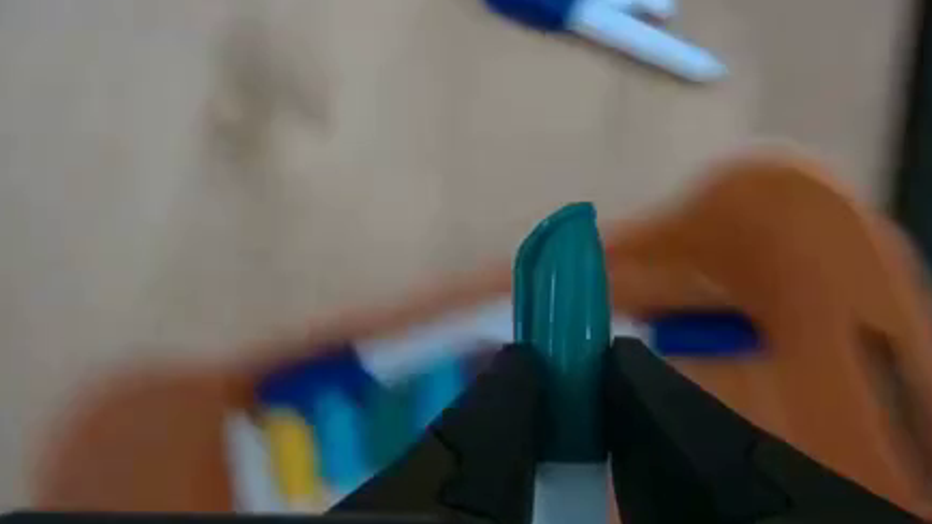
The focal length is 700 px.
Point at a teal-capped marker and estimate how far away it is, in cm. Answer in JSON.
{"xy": [559, 258], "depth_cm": 10.4}
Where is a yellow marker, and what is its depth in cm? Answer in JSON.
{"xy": [288, 430], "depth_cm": 23.3}
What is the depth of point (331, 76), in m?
0.252
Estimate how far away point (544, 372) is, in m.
0.098
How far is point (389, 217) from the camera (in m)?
0.245
